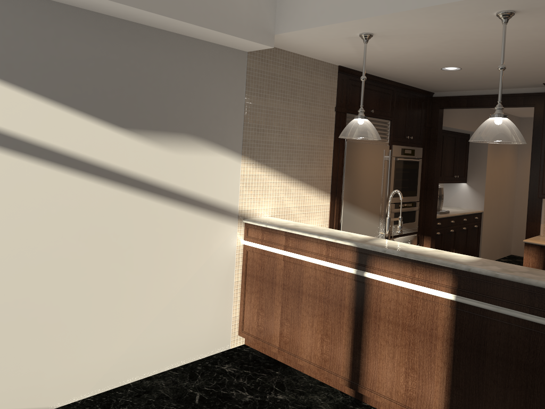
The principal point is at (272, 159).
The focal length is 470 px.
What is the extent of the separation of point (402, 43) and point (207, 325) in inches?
107

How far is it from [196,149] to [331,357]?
5.92 feet

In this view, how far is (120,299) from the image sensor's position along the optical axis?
10.5ft

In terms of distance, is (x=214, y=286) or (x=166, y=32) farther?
(x=214, y=286)

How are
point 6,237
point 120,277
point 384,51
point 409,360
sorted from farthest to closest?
point 384,51
point 120,277
point 409,360
point 6,237

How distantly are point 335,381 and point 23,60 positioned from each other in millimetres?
2882

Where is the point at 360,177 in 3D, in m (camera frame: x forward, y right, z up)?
(5.18, 0.97, -0.19)

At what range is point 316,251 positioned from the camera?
3446 millimetres

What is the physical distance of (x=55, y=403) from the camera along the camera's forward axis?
293cm

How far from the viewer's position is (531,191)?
17.9 ft

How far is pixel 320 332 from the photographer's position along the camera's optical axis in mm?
3406

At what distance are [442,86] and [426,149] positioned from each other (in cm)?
92

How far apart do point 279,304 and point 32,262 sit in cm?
181

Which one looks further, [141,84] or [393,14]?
[141,84]

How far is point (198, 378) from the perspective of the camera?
11.2ft

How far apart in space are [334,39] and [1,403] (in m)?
3.29

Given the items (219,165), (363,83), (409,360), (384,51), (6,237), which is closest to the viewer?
(6,237)

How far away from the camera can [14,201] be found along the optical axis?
2691mm

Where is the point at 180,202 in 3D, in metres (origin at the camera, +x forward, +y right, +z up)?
(3.51, -0.69, -0.31)

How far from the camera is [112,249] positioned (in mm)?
3138

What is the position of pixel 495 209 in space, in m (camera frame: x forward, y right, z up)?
(8.14, 3.87, -0.85)

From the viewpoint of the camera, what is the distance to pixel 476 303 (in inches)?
103

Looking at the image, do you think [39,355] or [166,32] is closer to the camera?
[39,355]
